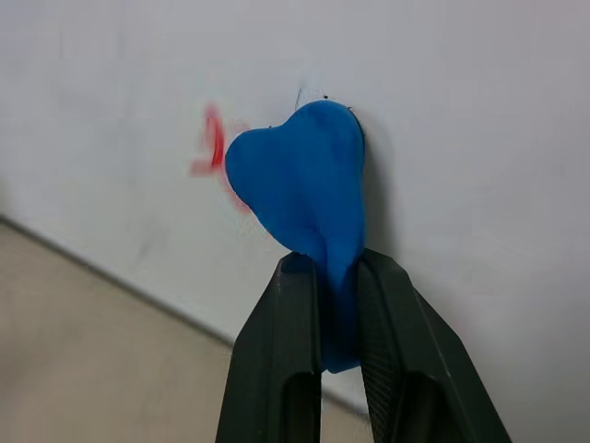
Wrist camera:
Query: Tell me the distance from the viewpoint to the spot at pixel (331,53). A rough figure will do.
Result: Depth: 9 cm.
Query: Tell me the distance from the viewpoint to the eraser at (302,188). A rough figure will do.
Result: Depth: 9 cm.
Query: Tell me the distance from the viewpoint to the spot at pixel (310,186). A rough figure will do.
Result: Depth: 9 cm.
Query: Tell me the distance from the viewpoint to the spot at pixel (274,83). A rough figure will do.
Result: Depth: 10 cm.
Query: Tell me the distance from the viewpoint to the spot at pixel (523,30). A rough figure will do.
Result: Depth: 7 cm.
Query: Tell me the distance from the viewpoint to the spot at pixel (453,107). A rough figure will do.
Result: Depth: 8 cm.
